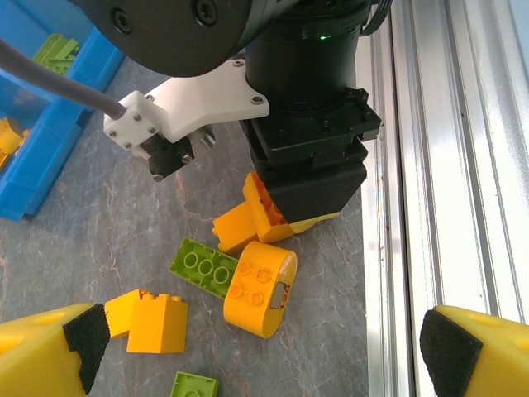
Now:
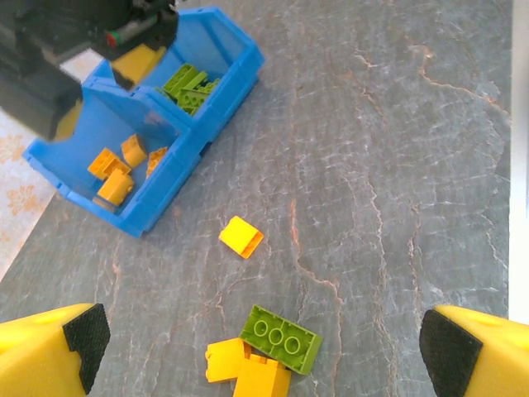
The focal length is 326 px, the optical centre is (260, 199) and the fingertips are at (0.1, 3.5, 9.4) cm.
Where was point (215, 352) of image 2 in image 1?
[112, 309]
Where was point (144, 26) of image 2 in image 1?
out of view
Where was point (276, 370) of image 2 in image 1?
[166, 303]
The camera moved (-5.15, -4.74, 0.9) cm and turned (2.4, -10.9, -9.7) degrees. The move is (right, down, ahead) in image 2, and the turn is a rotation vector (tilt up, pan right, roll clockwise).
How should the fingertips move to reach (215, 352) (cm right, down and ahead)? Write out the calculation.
In image 1: (112, 309)
Lens distortion: small
Corrected for the turn = (112, 309) rotated by (-2.4, 10.9, 9.7) degrees = (164, 296)
Disparity in y = 296 − 352 = -56 px
Pixels from centre = 296 − 199 = 97 px
Depth = (focal length × move down − pixels from centre × move ahead) / disparity = (326 × (-4.74) − 97 × 0.9) / (-56) = (-1545.24 − 87.3) / (-56) = -1632.54 / (-56) = 29.2 cm
Right of the camera ≈ -4.1 cm
Down from the camera ≈ 13.9 cm
From the fingertips = (right, down, depth) − fingertips = (-4.1, 13.9, 29.2) − (0.1, 3.5, 9.4) = (-4.2, 10.4, 19.8) cm
If I closed now, would that point be between the fingertips? no
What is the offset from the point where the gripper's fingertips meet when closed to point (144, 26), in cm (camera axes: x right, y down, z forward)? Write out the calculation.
In image 1: out of view, so can't triangulate
Depth ≈ 20.3 cm
Right of the camera = (x − centre x) × depth / focal length = (144 − 260) × 20.3 / 326 = -7.2 cm
Down from the camera = (y − centre y) × depth / focal length = (26 − 199) × 20.3 / 326 = -10.8 cm
From the fingertips = (right, down, depth) − fingertips = (-7.2, -10.8, 20.3) − (0.1, 3.5, 9.4) = (-7.3, -14.3, 10.9) cm
If I closed now, would that point be between the fingertips? no
